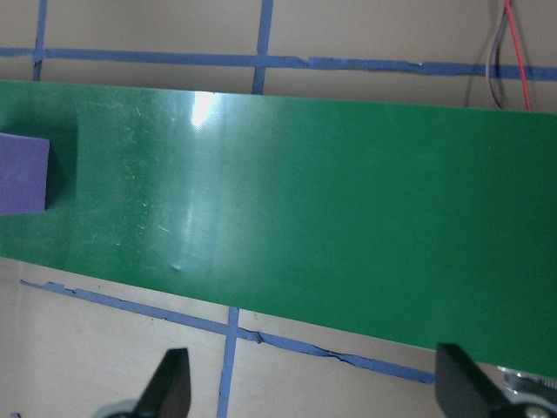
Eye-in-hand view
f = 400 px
- Which one is more in the foreground, the point at x=237, y=239 or the point at x=328, y=96?
- The point at x=237, y=239
- How far from the point at x=237, y=239 is the point at x=110, y=126, in cm? Spell it out.
- Thirteen centimetres
- checking depth order, the point at x=472, y=290 or the point at x=110, y=126 nearer the camera?
- The point at x=472, y=290
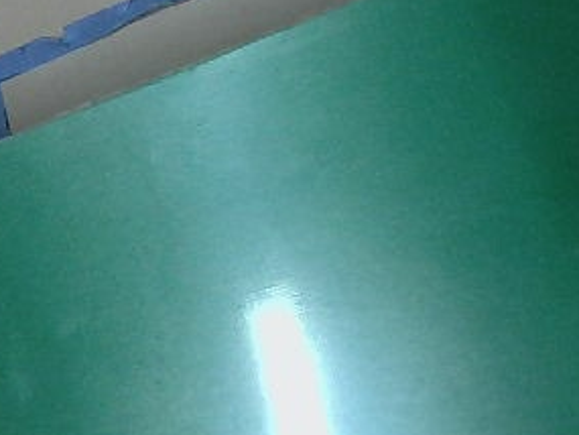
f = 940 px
- Which one is more in the foreground, the point at x=512, y=336 or the point at x=151, y=429?
- The point at x=512, y=336
- How far from the point at x=194, y=397 is the point at x=512, y=336, in cm? Spell it out.
- Nine centimetres
- checking depth order, the point at x=194, y=397 or the point at x=484, y=70 nearer the camera?
- The point at x=484, y=70
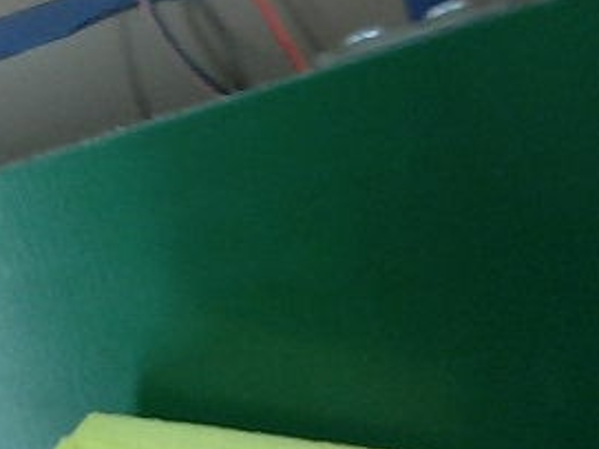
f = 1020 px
- Which one is more in the foreground, the point at x=49, y=133 or the point at x=186, y=324?
- The point at x=186, y=324
- How far from the point at x=564, y=36 is the point at x=85, y=312, in cm? Spell it out.
- Nine centimetres
